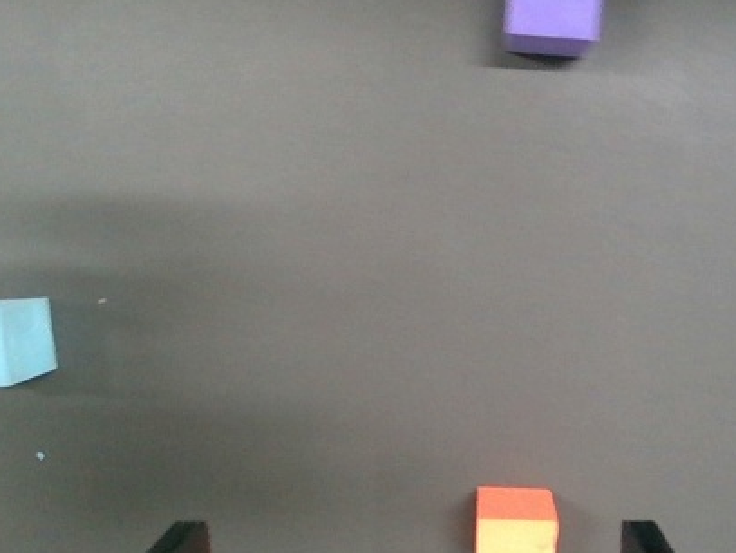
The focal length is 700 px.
Input: Measure the straight-line distance from the orange block at (x=516, y=541) to pixel (x=424, y=441). Measure in mm. No need to be exact. Digits only.
Output: 112
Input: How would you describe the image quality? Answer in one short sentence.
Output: The image is slightly soft and grainy, but the objects are easy to make out.
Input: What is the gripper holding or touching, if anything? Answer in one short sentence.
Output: The gripper doesn't appear to be holding or touching anything.
Input: In this image, which is closer: the orange block at (x=516, y=541) or pixel (x=80, y=188)?
Output: orange block at (x=516, y=541)
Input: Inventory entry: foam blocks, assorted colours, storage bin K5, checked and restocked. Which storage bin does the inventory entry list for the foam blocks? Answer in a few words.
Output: Bin K5
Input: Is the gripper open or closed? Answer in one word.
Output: Open
